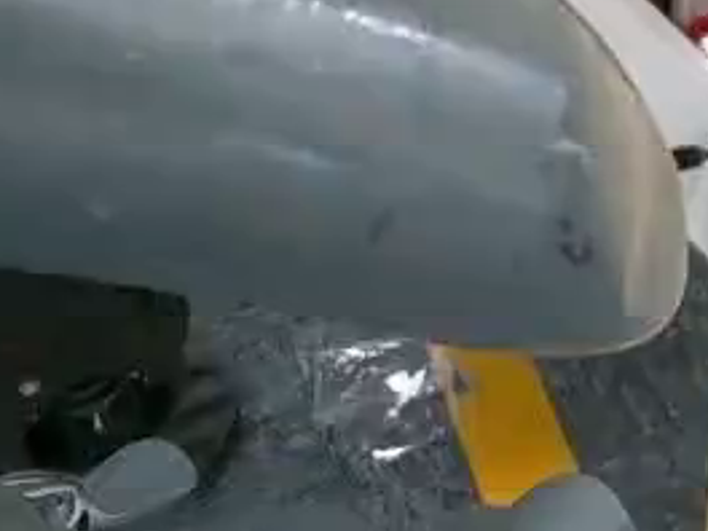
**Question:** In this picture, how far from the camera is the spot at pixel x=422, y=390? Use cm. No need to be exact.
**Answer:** It's about 75 cm away.

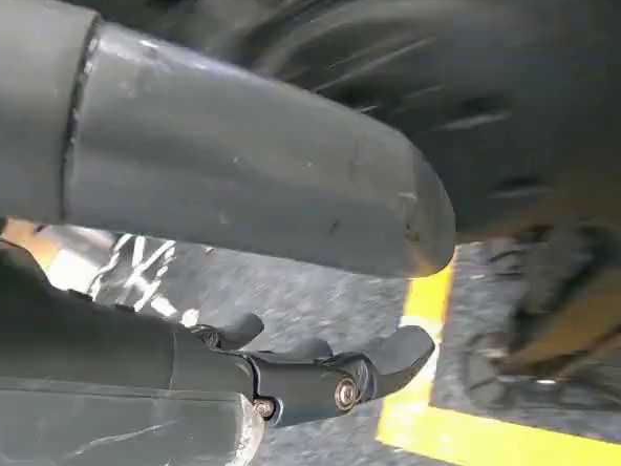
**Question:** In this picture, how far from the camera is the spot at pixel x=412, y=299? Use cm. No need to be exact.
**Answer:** It's about 70 cm away.

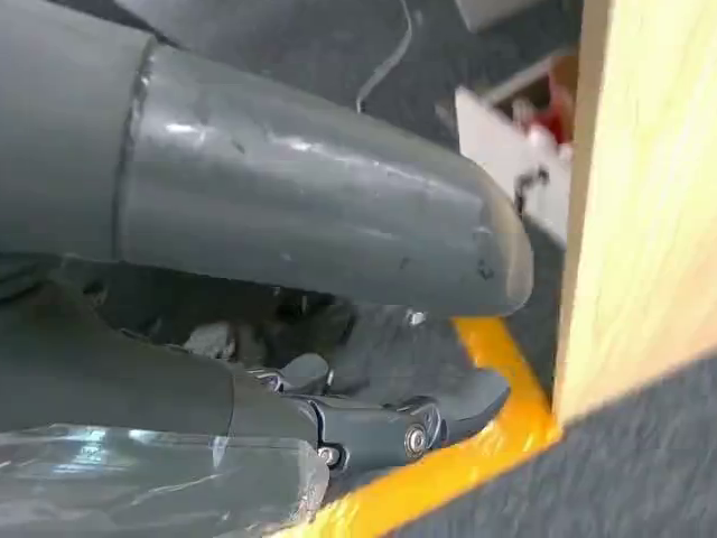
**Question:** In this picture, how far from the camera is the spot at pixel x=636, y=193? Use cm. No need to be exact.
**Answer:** It's about 24 cm away.

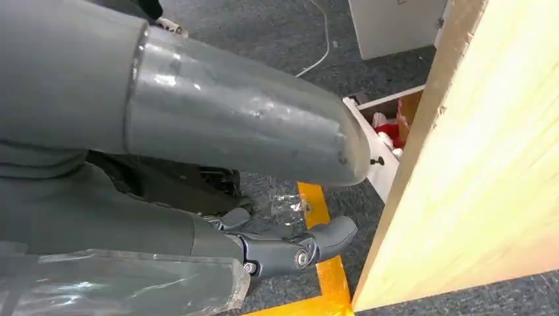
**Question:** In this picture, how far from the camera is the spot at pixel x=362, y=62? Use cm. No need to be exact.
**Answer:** It's about 105 cm away.

